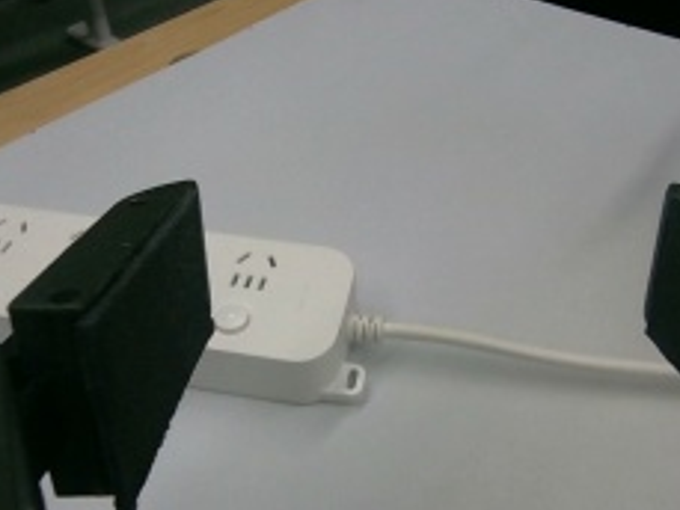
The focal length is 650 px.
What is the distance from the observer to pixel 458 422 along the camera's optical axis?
0.271 metres

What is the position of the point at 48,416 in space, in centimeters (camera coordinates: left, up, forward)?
(3.3, -1.9, 7.6)

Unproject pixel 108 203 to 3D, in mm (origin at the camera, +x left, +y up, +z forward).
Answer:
(134, 30, 384)

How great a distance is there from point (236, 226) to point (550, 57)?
0.932 feet

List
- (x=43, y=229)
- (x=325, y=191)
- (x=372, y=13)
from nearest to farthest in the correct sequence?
(x=43, y=229) < (x=325, y=191) < (x=372, y=13)

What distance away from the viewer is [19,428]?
0.213 ft

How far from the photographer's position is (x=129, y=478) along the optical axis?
0.268 ft

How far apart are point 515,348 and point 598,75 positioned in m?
0.280

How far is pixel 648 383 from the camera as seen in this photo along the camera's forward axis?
0.915 feet

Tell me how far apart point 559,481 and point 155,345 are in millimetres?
211

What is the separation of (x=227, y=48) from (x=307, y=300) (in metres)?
0.301

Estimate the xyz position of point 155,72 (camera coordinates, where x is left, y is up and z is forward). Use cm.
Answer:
(13.6, 13.6, 48.8)

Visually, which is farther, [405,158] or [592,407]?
[405,158]

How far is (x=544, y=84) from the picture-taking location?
45.7 cm

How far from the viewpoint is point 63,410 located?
7.7cm

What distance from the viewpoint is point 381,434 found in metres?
0.270

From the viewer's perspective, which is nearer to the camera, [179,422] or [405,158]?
[179,422]

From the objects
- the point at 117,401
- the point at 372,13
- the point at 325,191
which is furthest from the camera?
the point at 372,13

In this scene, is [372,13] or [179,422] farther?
[372,13]

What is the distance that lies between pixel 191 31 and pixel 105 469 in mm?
548

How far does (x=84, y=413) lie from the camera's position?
0.250 feet

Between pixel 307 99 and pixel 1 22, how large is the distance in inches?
76.40

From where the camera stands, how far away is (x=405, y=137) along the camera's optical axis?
0.418m
